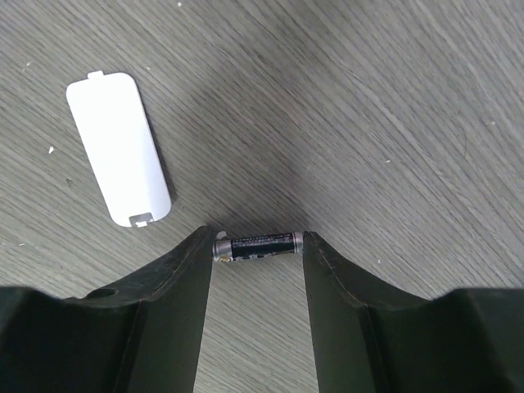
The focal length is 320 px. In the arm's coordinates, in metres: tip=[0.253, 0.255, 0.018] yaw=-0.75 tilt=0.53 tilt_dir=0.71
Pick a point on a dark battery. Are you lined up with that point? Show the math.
Dark battery: pixel (284, 243)
Where the gripper would land: (257, 234)
Gap right in the image ≈ 0.013 m
Gap up in the image ≈ -0.003 m
Image right, in the arm's axes = (cos(yaw), sin(yaw)) = (cos(-0.75), sin(-0.75)) = (0.732, -0.682)
Image up, in the arm's axes = (-sin(yaw), cos(yaw)) = (0.682, 0.732)
Move = gap right × image right + gap up × image up = 0.013 × (0.732, -0.682) + (-0.003) × (0.682, 0.732) = (0.007, -0.011) m
Target = tip + move = (0.253, 0.255) + (0.007, -0.011) = (0.260, 0.244) m
Length of the move = √(0.007² + (-0.011)²) = 0.013 m
Lined up (within 0.02 m)? 0.013 < 0.02, so yes
